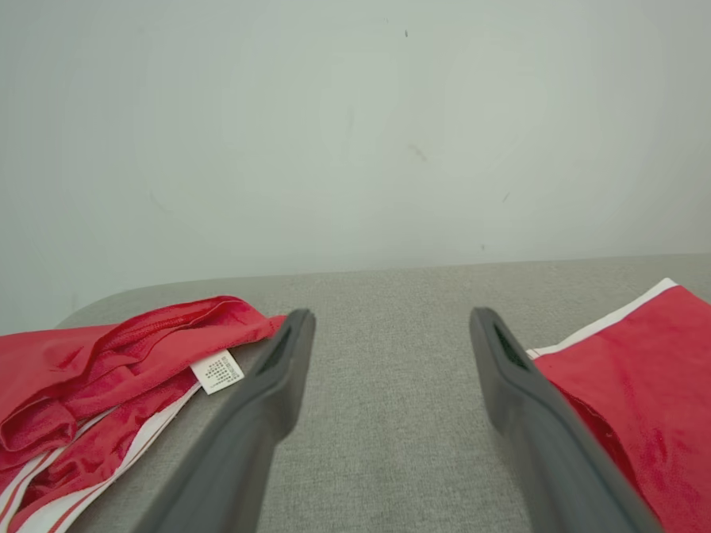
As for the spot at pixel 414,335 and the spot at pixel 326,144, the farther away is the spot at pixel 326,144.
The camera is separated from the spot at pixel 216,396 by 26.9 cm.
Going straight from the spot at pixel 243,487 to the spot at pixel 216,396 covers 22.5 cm.
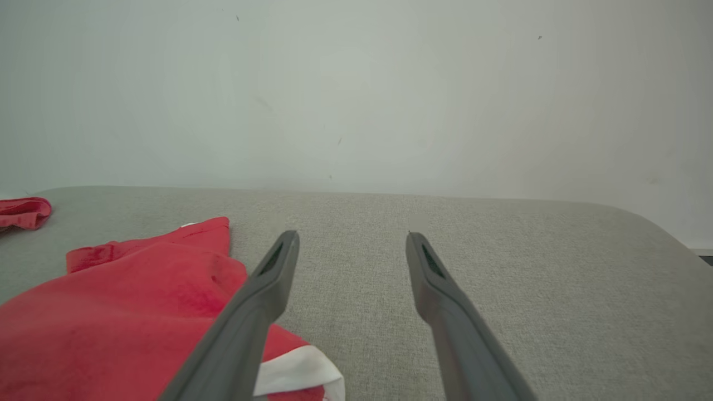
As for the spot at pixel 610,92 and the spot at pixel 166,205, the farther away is the spot at pixel 610,92.
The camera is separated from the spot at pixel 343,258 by 27.1 cm.
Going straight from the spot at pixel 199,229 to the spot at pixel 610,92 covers 72.3 cm.
